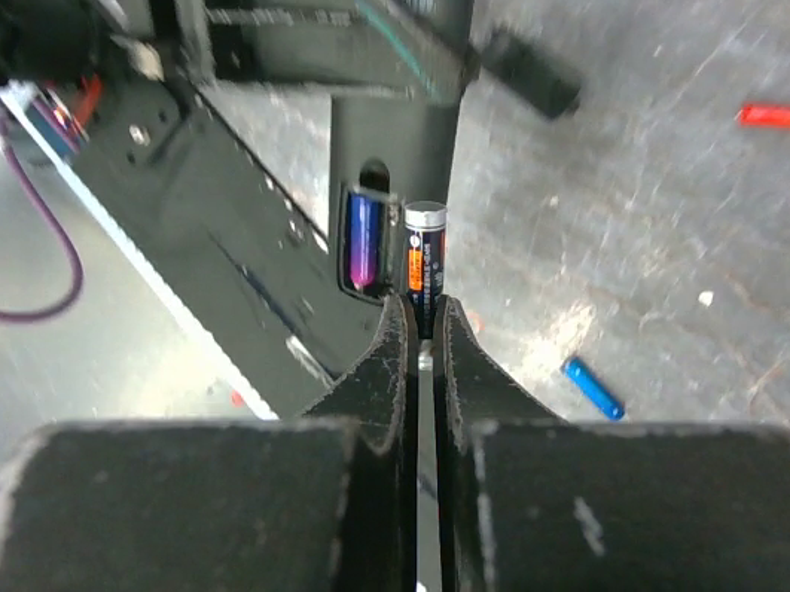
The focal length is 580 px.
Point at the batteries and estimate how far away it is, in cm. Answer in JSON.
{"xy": [424, 262], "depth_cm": 13.8}
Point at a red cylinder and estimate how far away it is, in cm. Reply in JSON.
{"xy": [787, 115], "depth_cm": 28.5}
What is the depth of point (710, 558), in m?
0.029
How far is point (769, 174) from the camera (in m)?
0.300
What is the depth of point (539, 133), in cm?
33.0
